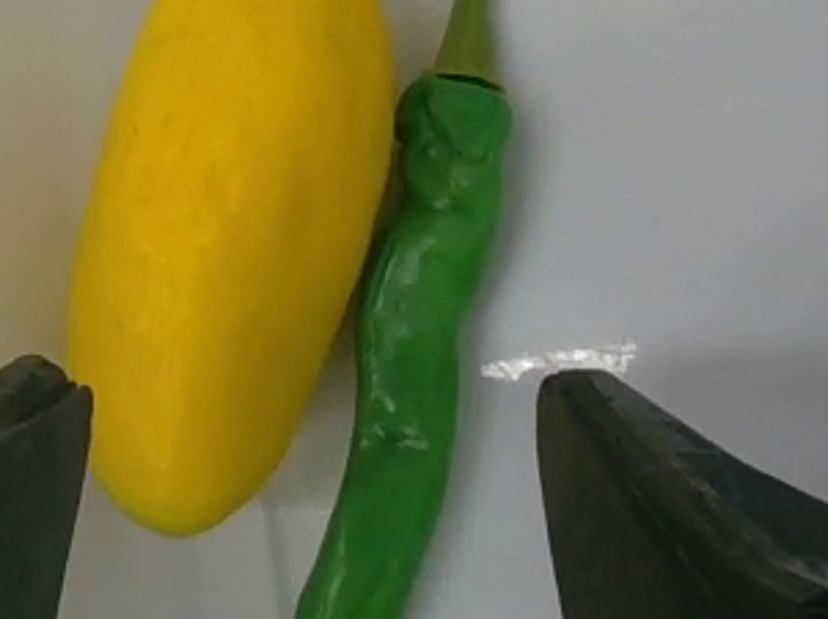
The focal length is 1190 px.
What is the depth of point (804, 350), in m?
0.23
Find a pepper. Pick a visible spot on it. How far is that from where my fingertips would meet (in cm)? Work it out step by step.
Where the fingertips would meet: at (306, 391), depth ≈ 14.9 cm
Pepper: at (452, 119), depth ≈ 23.4 cm
Ahead = object depth - fingertip depth = 23.4 - 14.9 = 8.5 cm
Right of the fingertips ≈ 2.7 cm
Down from the fingertips ≈ -4.3 cm
Distance = √(ahead² + right² + down²) = √(8.5² + 2.7² + (-4.3)²) = 9.9 cm
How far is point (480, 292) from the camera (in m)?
0.25
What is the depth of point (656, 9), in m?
0.24
